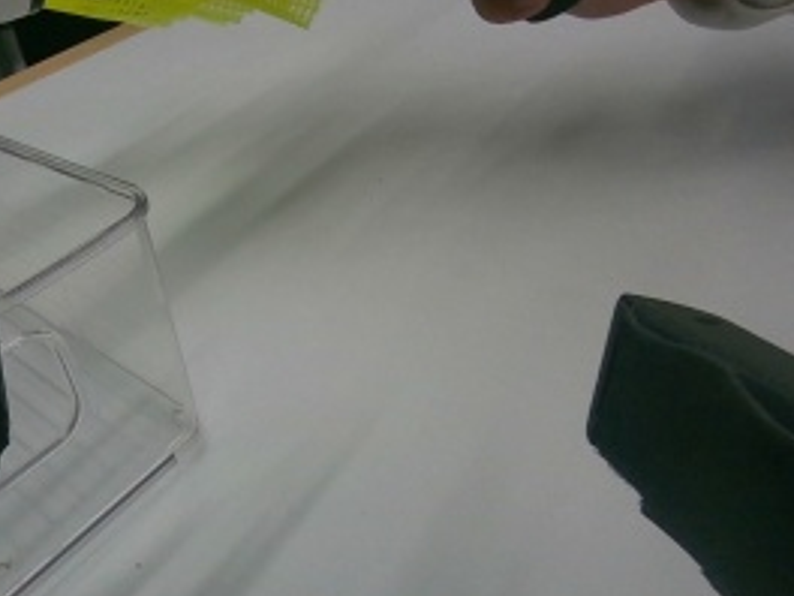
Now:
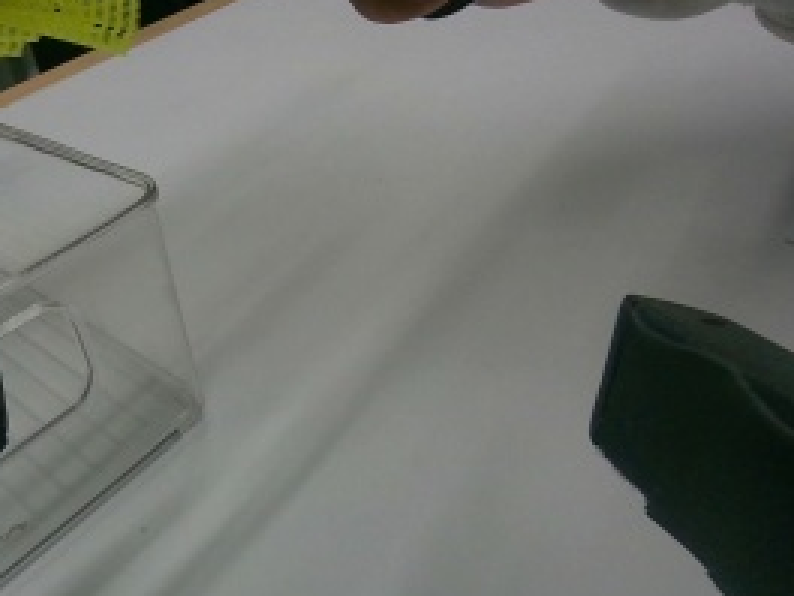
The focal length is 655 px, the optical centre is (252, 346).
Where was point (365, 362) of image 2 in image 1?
[371, 377]
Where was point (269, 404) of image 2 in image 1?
[270, 424]
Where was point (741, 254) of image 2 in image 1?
[761, 257]
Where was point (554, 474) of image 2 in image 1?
[577, 498]
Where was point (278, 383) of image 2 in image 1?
[279, 400]
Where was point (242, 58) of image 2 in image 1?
[233, 52]
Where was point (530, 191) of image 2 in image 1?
[537, 190]
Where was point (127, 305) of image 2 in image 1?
[118, 326]
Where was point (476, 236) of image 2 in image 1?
[483, 239]
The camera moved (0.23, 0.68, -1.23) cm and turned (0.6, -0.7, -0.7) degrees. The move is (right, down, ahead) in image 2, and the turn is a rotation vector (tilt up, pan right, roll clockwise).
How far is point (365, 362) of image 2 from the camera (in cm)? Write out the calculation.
Same point in image 1: (371, 377)
Lens distortion: small
Corrected for the turn = (371, 377) rotated by (-0.6, 0.7, 0.7) degrees = (379, 385)
Disparity in y = 385 − 362 = 23 px
Pixels from centre = 385 − 346 = 39 px
Depth = (focal length × move down − pixels from centre × move ahead) ÷ disparity = (655 × 0.68 − 39 × (-1.23)) ÷ 23 = (445.4 − (-47.97)) ÷ 23 = 493.37 ÷ 23 = 21.5 cm
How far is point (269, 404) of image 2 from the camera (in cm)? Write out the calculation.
Same point in image 1: (270, 424)
Lens distortion: small
Corrected for the turn = (270, 424) rotated by (-0.6, 0.7, 0.7) degrees = (277, 431)
Disparity in y = 431 − 404 = 27 px
Pixels from centre = 431 − 346 = 85 px
Depth = (focal length × move down − pixels from centre × move ahead) ÷ disparity = (655 × 0.68 − 85 × (-1.23)) ÷ 27 = (445.4 − (-104.55)) ÷ 27 = 549.95 ÷ 27 = 20.4 cm
